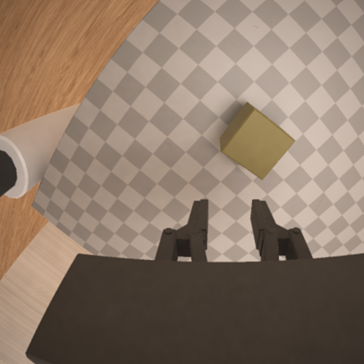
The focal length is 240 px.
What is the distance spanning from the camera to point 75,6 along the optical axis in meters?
0.705

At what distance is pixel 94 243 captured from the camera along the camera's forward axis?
0.319 metres

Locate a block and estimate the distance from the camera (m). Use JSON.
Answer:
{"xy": [255, 141], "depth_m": 0.186}

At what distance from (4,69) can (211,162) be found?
1.168 meters

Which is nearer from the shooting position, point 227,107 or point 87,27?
point 227,107

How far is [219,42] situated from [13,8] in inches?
46.03

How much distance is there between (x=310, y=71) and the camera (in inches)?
7.55

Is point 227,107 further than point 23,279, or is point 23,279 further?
point 23,279

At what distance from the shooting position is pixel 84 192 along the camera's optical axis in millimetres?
283

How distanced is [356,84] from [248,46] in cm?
12.1

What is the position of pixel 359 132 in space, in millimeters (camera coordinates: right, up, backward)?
(191, 56, -208)

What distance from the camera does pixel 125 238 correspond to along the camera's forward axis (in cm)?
30.7

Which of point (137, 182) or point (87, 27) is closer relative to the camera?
point (137, 182)

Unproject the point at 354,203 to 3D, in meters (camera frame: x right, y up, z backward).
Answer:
(0.215, -0.026, -0.245)

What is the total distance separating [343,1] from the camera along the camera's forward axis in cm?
15.2

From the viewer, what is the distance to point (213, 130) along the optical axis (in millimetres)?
232

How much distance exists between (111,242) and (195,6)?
0.975 ft

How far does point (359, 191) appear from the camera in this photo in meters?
0.237
